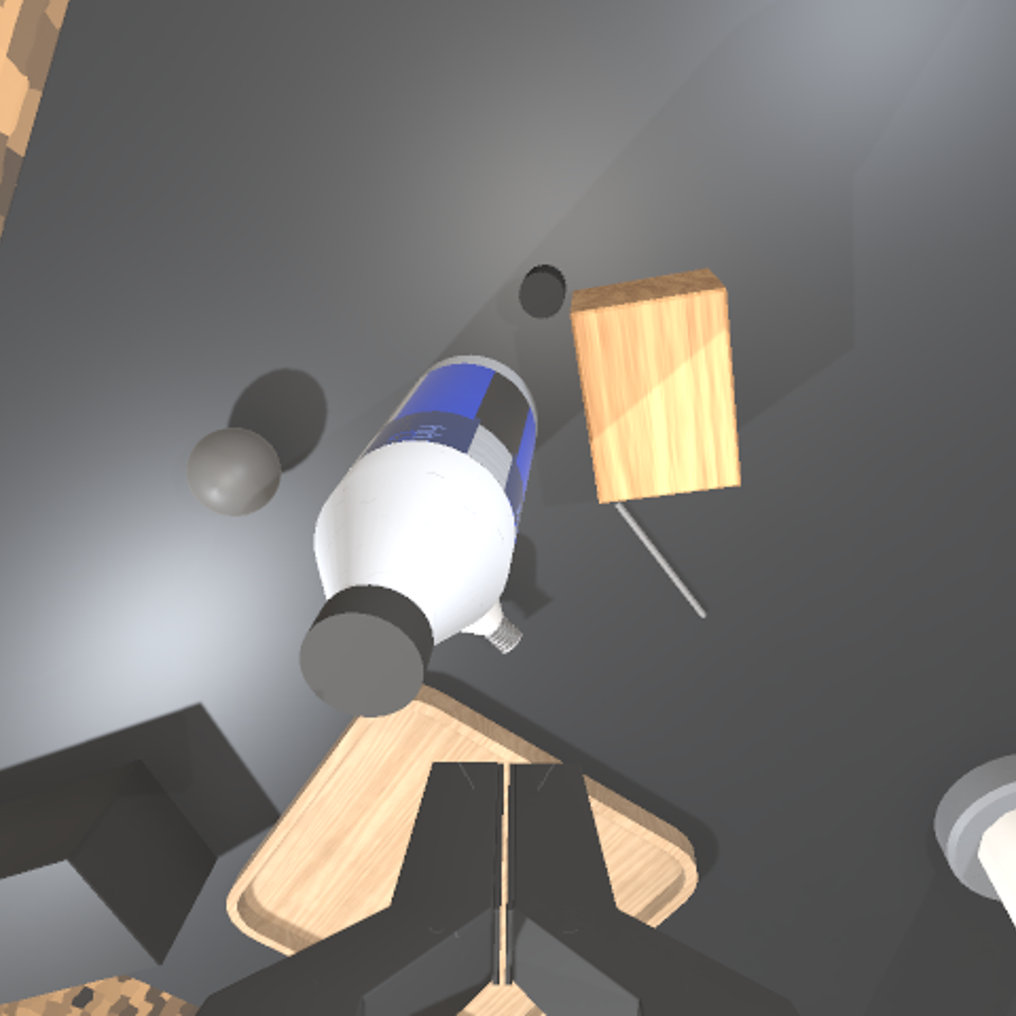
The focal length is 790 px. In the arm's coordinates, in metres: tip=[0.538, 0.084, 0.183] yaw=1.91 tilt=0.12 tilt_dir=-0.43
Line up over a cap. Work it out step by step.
Cap: at (542, 291)
Going straight down, the gripper lands at: (568, 341)
Error right in the picture ≈ -0.010 m
Error up in the picture ≈ 0.025 m
Picture right, in the arm's axes = (cos(yaw), sin(yaw)) = (cos(1.91), sin(1.91)) = (-0.333, 0.943)
Picture up, in the arm's axes = (-sin(yaw), cos(yaw)) = (-0.943, -0.333)
Move = error right × picture right + error up × picture up = -0.010 × (-0.333, 0.943) + 0.025 × (-0.943, -0.333) = (-0.020, -0.018) m
New position = tip + move = (0.538, 0.084) + (-0.020, -0.018) = (0.518, 0.066) m
Length of the move = √((-0.020)² + (-0.018)²) = 0.027 m
Lined up before the move (within 0.02 m)? 0.027 ≥ 0.02, so no
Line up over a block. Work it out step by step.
Block: at (657, 386)
Going straight down, the gripper lands at: (568, 341)
Error right in the picture ≈ 0.035 m
Error up in the picture ≈ -0.004 m
Picture right, in the arm's axes = (cos(yaw), sin(yaw)) = (cos(1.91), sin(1.91)) = (-0.333, 0.943)
Picture up, in the arm's axes = (-sin(yaw), cos(yaw)) = (-0.943, -0.333)
Move = error right × picture right + error up × picture up = 0.035 × (-0.333, 0.943) + (-0.004) × (-0.943, -0.333) = (-0.008, 0.034) m
New position = tip + move = (0.538, 0.084) + (-0.008, 0.034) = (0.530, 0.118) m
Length of the move = √((-0.008)² + 0.034²) = 0.035 m
Lined up before the move (within 0.02 m)? 0.035 ≥ 0.02, so no
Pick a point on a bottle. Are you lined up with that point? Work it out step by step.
Bottle: at (420, 534)
Going straight down, the gripper lands at: (568, 341)
Error right in the picture ≈ -0.034 m
Error up in the picture ≈ -0.020 m
Picture right, in the arm's axes = (cos(yaw), sin(yaw)) = (cos(1.91), sin(1.91)) = (-0.333, 0.943)
Picture up, in the arm's axes = (-sin(yaw), cos(yaw)) = (-0.943, -0.333)
Move = error right × picture right + error up × picture up = -0.034 × (-0.333, 0.943) + (-0.020) × (-0.943, -0.333) = (0.030, -0.025) m
New position = tip + move = (0.538, 0.084) + (0.030, -0.025) = (0.568, 0.059) m
Length of the move = √(0.030² + (-0.025)²) = 0.039 m
Lined up (within 0.02 m)? 0.039 ≥ 0.02, so no
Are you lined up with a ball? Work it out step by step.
Ball: at (233, 473)
Going straight down, the gripper lands at: (568, 341)
Error right in the picture ≈ -0.138 m
Error up in the picture ≈ -0.054 m
Picture right, in the arm's axes = (cos(yaw), sin(yaw)) = (cos(1.91), sin(1.91)) = (-0.333, 0.943)
Picture up, in the arm's axes = (-sin(yaw), cos(yaw)) = (-0.943, -0.333)
Move = error right × picture right + error up × picture up = -0.138 × (-0.333, 0.943) + (-0.054) × (-0.943, -0.333) = (0.097, -0.112) m
New position = tip + move = (0.538, 0.084) + (0.097, -0.112) = (0.635, -0.028) m
Length of the move = √(0.097² + (-0.112)²) = 0.148 m
Lined up (within 0.02 m)? 0.148 ≥ 0.02, so no
